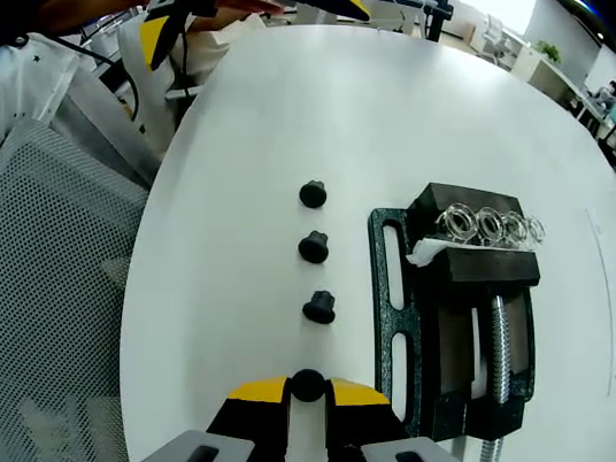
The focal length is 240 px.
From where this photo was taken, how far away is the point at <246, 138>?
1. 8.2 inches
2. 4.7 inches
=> 1
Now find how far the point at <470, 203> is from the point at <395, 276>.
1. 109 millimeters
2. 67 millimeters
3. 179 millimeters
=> 2
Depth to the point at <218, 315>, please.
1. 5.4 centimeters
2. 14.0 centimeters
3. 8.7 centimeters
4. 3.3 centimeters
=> 2
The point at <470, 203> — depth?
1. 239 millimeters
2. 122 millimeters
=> 2
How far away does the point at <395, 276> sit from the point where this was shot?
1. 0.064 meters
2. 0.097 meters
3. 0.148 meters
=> 3
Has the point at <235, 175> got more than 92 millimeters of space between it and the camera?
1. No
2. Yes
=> 2
